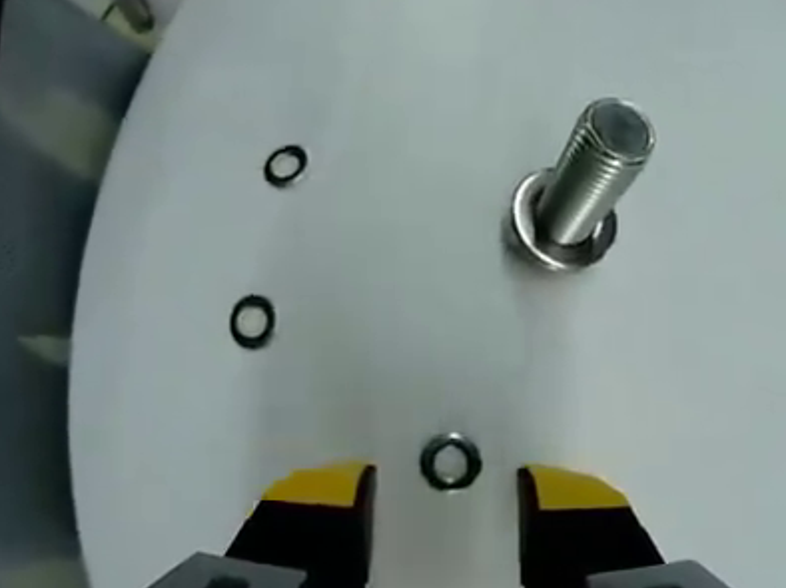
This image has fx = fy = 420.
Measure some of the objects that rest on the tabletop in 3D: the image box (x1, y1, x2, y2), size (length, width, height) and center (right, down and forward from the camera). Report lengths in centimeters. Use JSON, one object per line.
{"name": "silver metal bolt", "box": [509, 98, 654, 271], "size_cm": [3.4, 2.6, 6.7], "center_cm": [5.0, -2.5, 11.0]}

